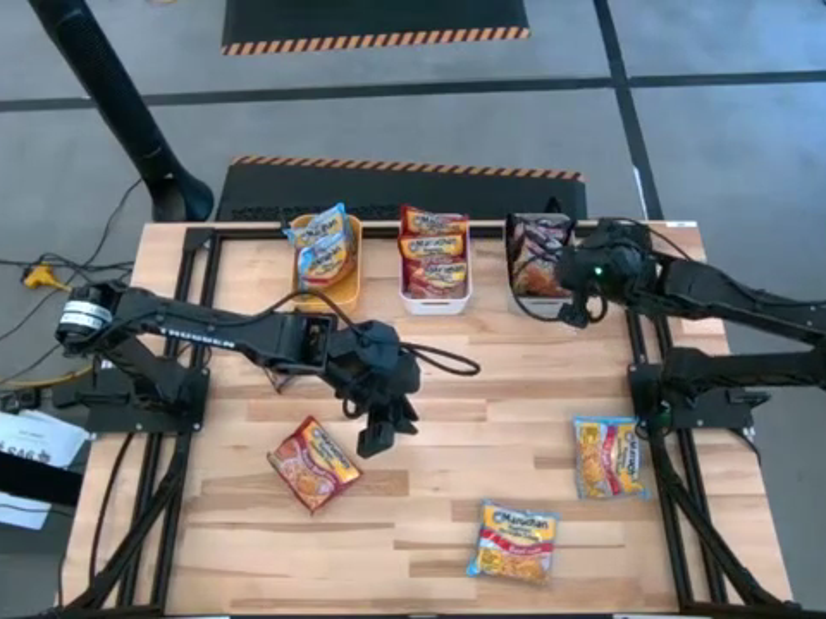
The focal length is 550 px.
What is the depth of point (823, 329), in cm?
66.8
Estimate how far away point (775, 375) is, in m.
0.780
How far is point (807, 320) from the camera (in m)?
0.677
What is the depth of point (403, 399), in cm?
82.7
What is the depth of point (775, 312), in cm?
69.0
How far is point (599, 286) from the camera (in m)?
0.834
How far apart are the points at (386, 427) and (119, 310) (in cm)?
35.7
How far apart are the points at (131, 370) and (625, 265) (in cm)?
72.7
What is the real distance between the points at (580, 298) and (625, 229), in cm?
12.9
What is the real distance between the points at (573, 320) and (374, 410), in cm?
36.3
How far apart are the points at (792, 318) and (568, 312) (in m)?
0.303
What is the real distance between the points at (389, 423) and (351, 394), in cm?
6.8
